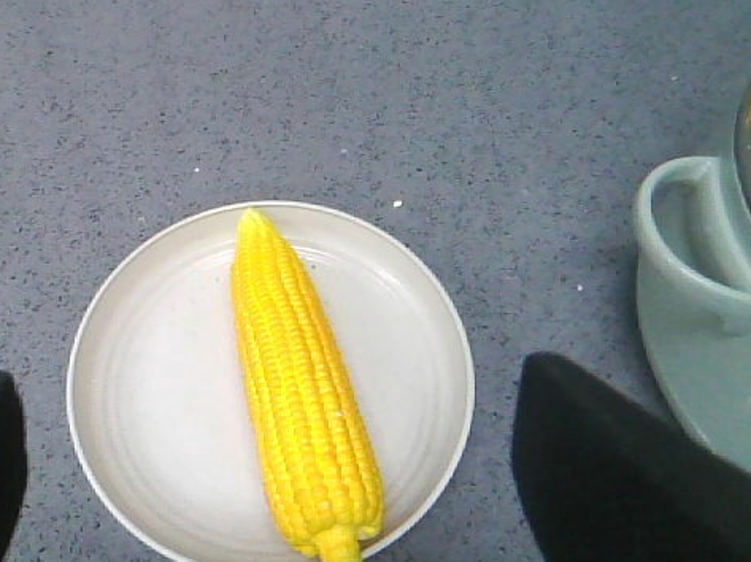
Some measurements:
Is the white plate near (156, 402) left or right of the gripper, and by how much, in millimetres?
=> left 52 mm
Is the pot near (715, 283) left or right of the gripper, and by how much, in millimetres?
=> right 165 mm
From the camera, how far is the pot near (715, 283), in millimetres?
=> 290 mm
Robot, how far forward along the tool axis is the white plate near (156, 402) from your fingertips, in millimetres?
=> 232 mm
